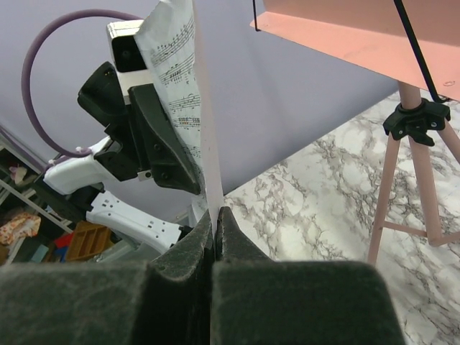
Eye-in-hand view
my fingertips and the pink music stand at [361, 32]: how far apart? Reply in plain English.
Straight-line range from the fingertips to the pink music stand: 19 cm.
